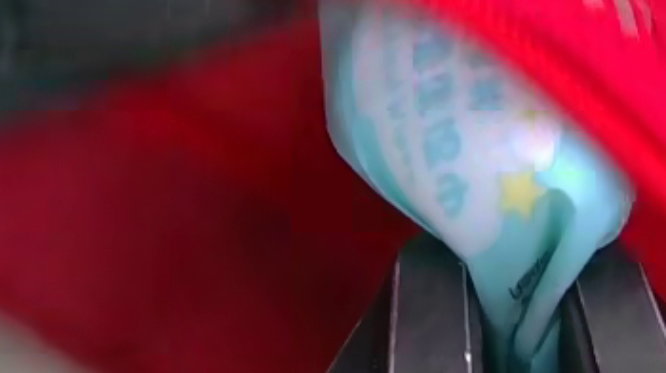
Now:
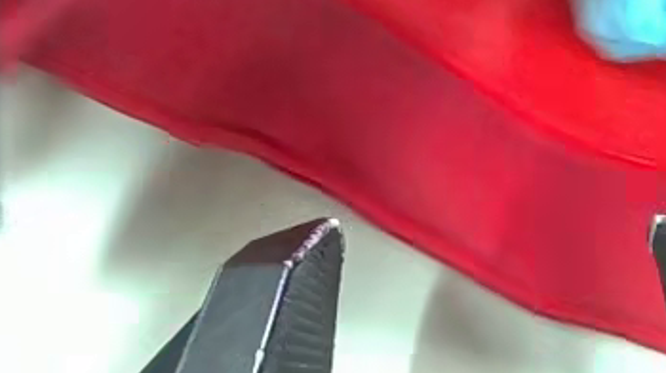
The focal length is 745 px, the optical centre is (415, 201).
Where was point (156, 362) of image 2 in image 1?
on the gripper
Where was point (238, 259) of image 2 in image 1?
on the gripper
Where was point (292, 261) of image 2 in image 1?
on the gripper
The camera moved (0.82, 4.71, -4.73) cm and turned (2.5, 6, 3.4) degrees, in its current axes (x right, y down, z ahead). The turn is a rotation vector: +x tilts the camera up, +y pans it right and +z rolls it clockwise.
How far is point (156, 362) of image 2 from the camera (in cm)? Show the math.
Match in image 1: it moves with the camera, so can't triangulate
Depth by eye: about 6.6 cm
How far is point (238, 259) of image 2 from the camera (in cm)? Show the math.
Match in image 1: it moves with the camera, so can't triangulate
Depth by eye: about 8.0 cm
